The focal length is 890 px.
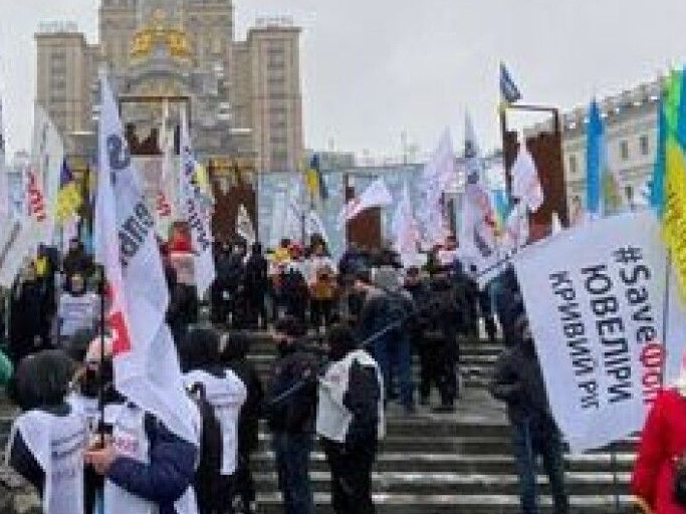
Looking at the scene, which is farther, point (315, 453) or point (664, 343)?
point (315, 453)

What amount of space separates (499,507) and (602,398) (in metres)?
3.73

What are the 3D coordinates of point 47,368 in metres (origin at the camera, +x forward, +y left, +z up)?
(3.80, 1.32, -0.50)

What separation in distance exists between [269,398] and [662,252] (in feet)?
9.53

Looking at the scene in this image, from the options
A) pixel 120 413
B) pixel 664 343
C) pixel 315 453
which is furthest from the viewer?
pixel 315 453

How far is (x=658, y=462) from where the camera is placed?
5.36m

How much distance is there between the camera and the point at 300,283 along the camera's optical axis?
14706 mm

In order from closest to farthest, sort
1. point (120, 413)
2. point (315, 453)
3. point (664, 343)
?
point (120, 413)
point (664, 343)
point (315, 453)

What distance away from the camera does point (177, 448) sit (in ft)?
12.9

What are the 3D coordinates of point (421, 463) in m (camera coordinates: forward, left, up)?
(10.34, -0.79, -2.33)

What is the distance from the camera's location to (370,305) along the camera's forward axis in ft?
35.6

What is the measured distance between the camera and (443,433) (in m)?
11.0

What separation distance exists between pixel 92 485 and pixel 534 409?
4.55 meters

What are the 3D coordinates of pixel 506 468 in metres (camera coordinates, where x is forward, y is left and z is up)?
(10.54, -1.70, -2.38)

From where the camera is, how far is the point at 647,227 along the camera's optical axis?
6675 millimetres

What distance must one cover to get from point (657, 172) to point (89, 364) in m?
3.97

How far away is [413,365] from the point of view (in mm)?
13944

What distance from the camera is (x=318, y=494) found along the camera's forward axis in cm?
980

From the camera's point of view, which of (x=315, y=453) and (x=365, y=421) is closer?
(x=365, y=421)

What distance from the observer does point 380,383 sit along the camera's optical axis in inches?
272

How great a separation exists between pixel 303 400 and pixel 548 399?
5.79 ft

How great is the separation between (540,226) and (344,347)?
31.3ft

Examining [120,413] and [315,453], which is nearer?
[120,413]
